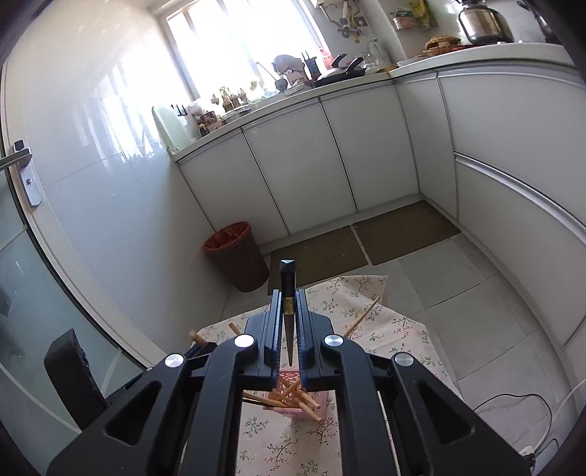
Would you say point <334, 232> lies more than 300 cm from where the camera is? Yes or no?
=> no
What's the distance to point <261, 279> from the camera position, in centimeters? Tell me briefly.
=> Its depth is about 114.9 cm.
Which is the closer of the two, point <133, 364> or point <219, 102>? Tell me briefly.
=> Point <133, 364> is nearer the lens.
